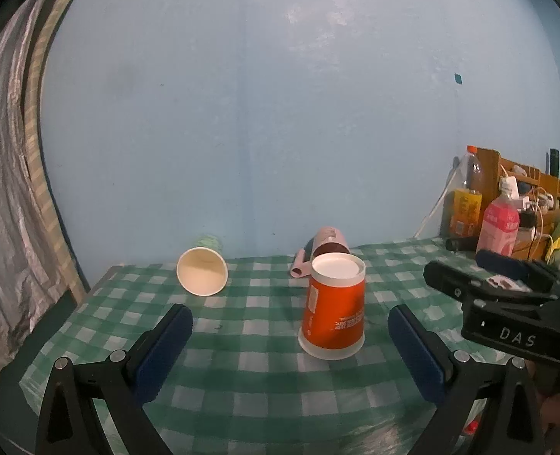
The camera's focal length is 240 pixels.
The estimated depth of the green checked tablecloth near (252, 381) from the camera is 0.221 m.
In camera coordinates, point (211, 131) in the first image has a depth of 0.430 m.
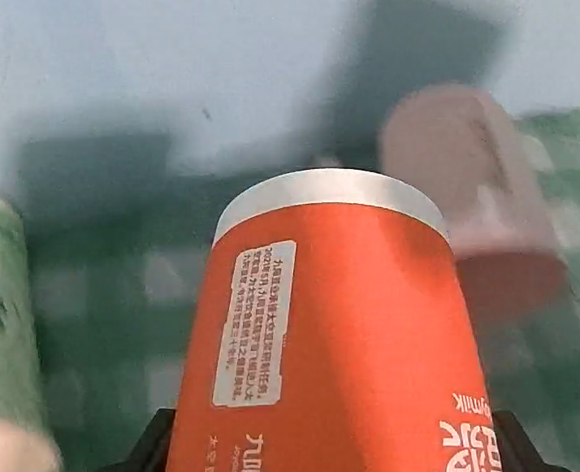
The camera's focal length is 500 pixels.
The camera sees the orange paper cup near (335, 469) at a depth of 0.068 m.
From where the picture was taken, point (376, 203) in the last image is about 0.103 m away.
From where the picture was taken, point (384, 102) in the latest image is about 0.242 m away.
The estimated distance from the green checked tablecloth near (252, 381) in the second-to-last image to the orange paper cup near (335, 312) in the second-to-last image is 0.121 m.
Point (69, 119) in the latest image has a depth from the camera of 0.200 m.
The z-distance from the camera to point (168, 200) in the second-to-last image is 0.463 m.
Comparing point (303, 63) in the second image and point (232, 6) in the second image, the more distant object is point (303, 63) in the second image.
